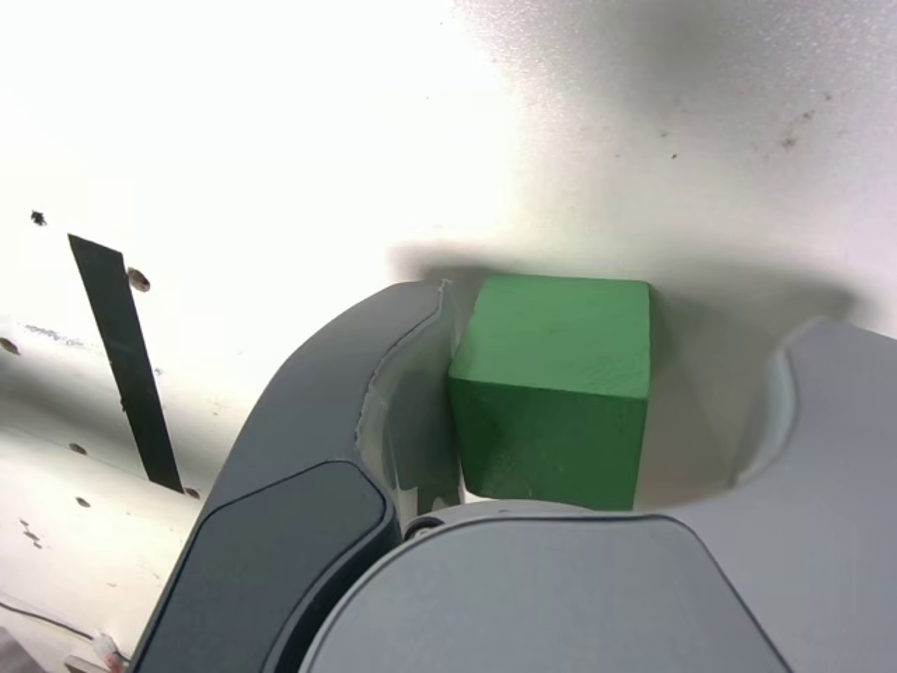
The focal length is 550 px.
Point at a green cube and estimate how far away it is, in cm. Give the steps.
Position in the image: (554, 387)
Opposite edges: (449, 386), (648, 396)
Size in the image = √((648 − 449)² + (396 − 386)²) = 199 px
Physical size ≈ 3.8 cm
Depth = focal length × physical size / size in the image = 550 × 3.8 / 199 = 10.5 cm
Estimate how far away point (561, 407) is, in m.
0.106
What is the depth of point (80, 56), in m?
0.134
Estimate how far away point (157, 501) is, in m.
0.291
